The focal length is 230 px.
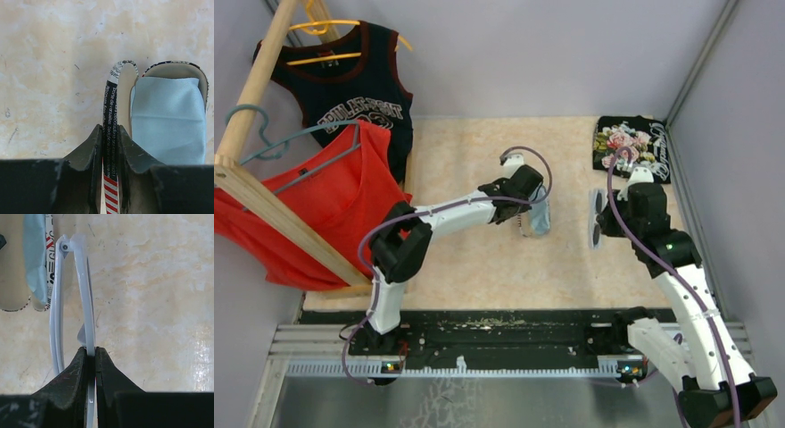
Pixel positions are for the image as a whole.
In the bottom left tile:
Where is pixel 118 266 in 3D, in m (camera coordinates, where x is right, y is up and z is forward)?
(0.018, 0.084, 0.352)

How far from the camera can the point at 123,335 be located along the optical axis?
1.141ft

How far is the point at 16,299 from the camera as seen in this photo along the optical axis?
33.1cm

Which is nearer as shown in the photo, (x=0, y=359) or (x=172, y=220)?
(x=172, y=220)

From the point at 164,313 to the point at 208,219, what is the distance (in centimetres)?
14.9

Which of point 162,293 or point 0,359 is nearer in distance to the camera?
point 162,293

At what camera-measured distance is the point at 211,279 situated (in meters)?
0.325

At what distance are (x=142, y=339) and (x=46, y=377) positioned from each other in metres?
0.168

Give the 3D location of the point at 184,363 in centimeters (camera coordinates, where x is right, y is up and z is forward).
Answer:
(11.1, -6.0, 32.9)

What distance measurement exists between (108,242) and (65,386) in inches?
12.24

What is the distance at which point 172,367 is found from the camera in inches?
13.10

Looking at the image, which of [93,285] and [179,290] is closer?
[179,290]

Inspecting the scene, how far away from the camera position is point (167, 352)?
13.17 inches

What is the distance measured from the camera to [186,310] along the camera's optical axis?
0.331 m

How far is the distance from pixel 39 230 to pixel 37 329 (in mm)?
155

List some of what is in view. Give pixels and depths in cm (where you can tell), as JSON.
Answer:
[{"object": "table", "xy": [194, 266], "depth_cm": 33.1}, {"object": "white sunglasses", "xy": [84, 289]}]

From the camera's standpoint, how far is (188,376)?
32.8 cm

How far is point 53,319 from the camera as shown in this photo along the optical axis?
0.439ft
